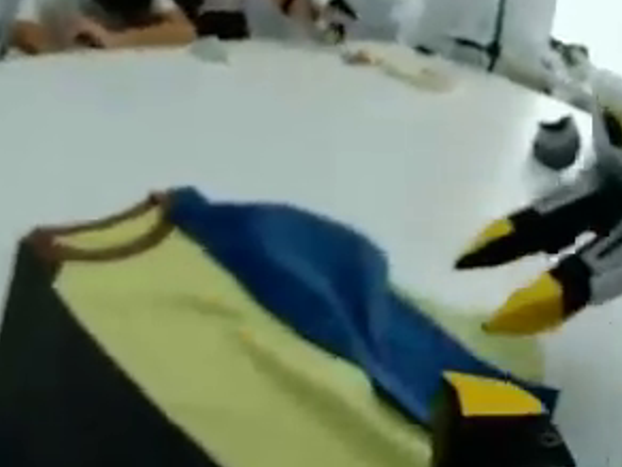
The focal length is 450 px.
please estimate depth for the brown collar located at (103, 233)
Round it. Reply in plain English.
Depth: 37 centimeters.
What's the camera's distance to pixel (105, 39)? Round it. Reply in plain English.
97 centimeters or so.
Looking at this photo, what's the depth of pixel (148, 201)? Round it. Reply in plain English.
I'd say 42 centimeters.
